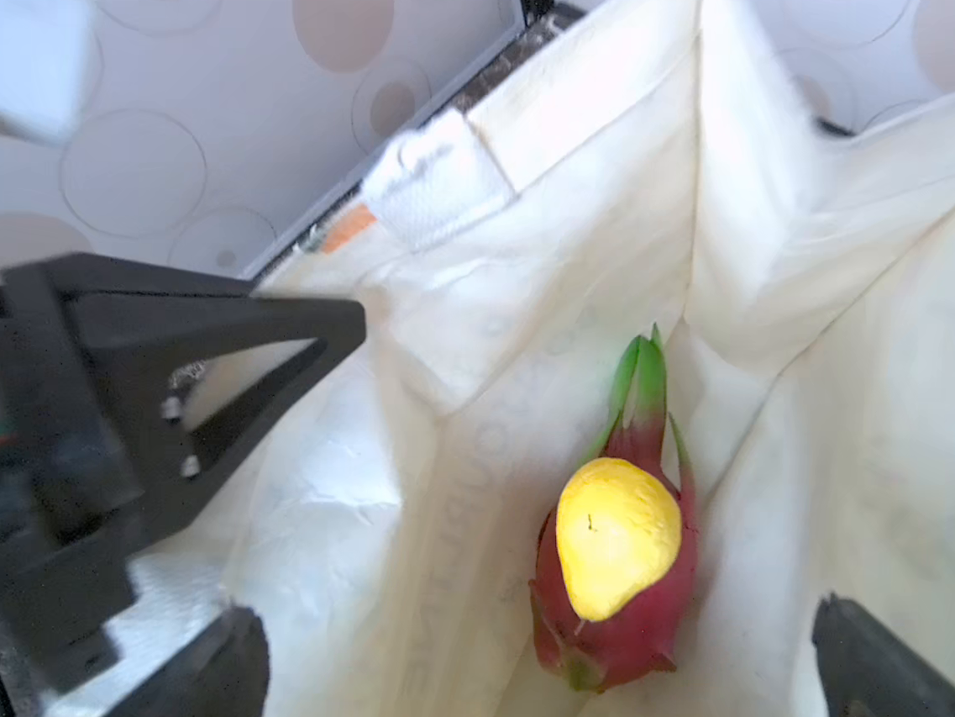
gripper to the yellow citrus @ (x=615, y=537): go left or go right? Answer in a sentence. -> Relative to the gripper, the yellow citrus @ (x=615, y=537) is on the right.
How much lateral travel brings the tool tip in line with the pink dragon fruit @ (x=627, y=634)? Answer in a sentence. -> The lateral move that lines the hand up with the pink dragon fruit @ (x=627, y=634) is 4 cm to the right.
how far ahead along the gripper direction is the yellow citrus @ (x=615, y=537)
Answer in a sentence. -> To be level with the yellow citrus @ (x=615, y=537), the gripper must still advance 11 cm.
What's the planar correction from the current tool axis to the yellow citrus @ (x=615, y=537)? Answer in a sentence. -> The in-plane displacement from the gripper axis to the yellow citrus @ (x=615, y=537) amounts to 3 cm to the right and 10 cm down.
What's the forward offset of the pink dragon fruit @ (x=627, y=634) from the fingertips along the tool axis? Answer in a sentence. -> Along the gripper's pointing direction, the pink dragon fruit @ (x=627, y=634) lies ahead of the fingertips by 11 cm.
